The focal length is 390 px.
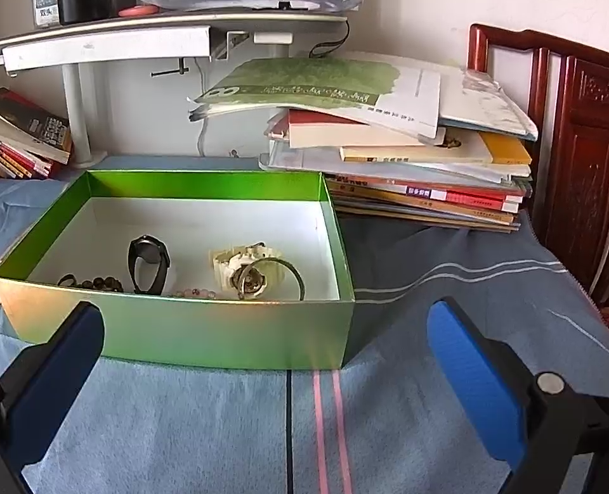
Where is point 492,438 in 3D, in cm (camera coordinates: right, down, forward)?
(4.2, 4.3, 7.1)

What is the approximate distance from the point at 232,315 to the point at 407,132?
21.7 centimetres

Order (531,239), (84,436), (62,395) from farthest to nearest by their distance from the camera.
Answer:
(531,239)
(84,436)
(62,395)

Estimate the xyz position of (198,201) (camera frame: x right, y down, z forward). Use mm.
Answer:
(-118, -49, 420)

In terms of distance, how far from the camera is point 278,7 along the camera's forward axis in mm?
314

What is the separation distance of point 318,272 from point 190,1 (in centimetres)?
30.6

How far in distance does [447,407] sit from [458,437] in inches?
1.08

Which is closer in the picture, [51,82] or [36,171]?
[36,171]

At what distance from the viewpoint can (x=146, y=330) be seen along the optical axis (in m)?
0.255

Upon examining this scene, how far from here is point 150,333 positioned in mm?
257

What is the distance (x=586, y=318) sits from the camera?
0.326 m

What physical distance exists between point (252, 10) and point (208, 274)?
0.255m

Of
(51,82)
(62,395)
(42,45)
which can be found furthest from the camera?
(51,82)

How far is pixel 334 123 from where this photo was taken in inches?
14.91

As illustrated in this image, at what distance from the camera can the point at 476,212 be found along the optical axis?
0.441 m

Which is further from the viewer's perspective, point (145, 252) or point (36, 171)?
point (36, 171)

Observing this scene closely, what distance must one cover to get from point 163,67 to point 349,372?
0.547m

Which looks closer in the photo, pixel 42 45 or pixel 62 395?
pixel 62 395

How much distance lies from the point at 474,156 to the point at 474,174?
21 mm

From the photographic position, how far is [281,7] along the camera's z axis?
31.1 centimetres

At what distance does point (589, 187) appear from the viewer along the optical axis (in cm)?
66.2

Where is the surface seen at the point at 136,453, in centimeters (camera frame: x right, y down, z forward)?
(-10.6, 14.1, 21.5)

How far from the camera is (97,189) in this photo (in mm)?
402
